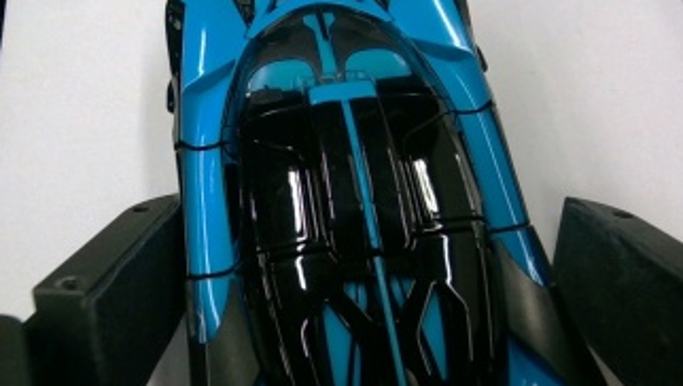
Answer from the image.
How long would a straight line from the surface at column 18, row 206 to the surface at column 573, row 206 be (centimeters)?
12.2
What's the depth of the surface at column 573, row 206 in this frame (centimeters)?
8.5
In this image, which is closer: the surface at column 365, row 300 or the surface at column 552, row 162?
surface at column 365, row 300
